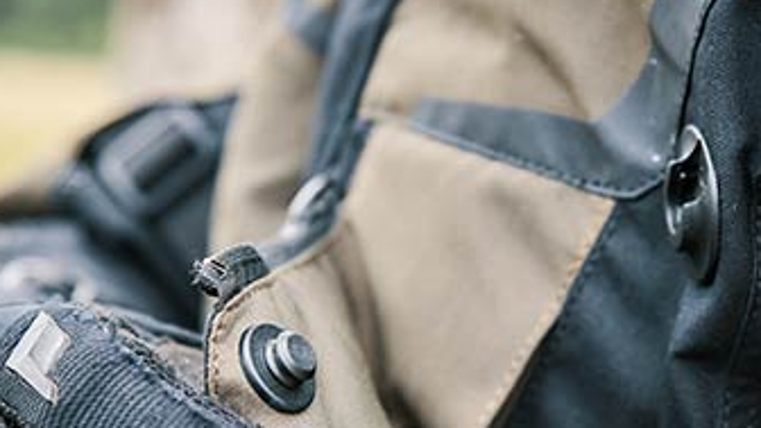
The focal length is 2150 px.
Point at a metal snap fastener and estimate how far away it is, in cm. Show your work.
Location: (694, 204)
Endpoints: (687, 127), (700, 281)
Size in the image = √((700 - 687)² + (281 - 127)²) = 155 px
Actual size ≈ 3.4 cm
Depth = focal length × actual size / size in the image = 2150 × 3.4 / 155 = 47.2 cm
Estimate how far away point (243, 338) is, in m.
0.478
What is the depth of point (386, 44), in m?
0.576
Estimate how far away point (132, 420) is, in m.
0.441
